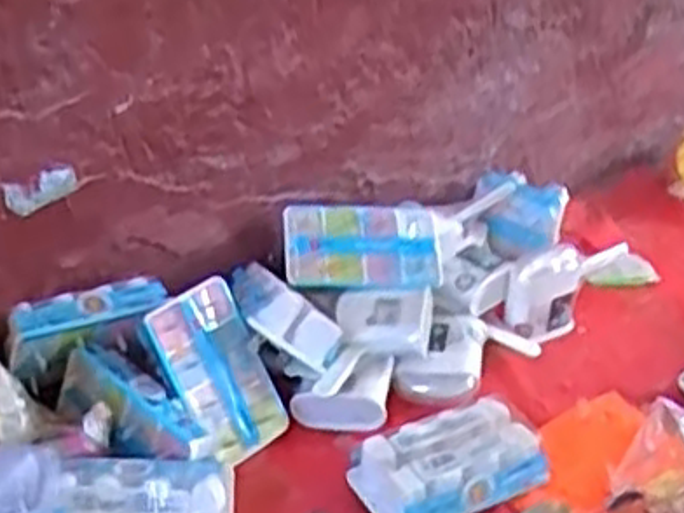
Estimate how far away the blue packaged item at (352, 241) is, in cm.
122.0
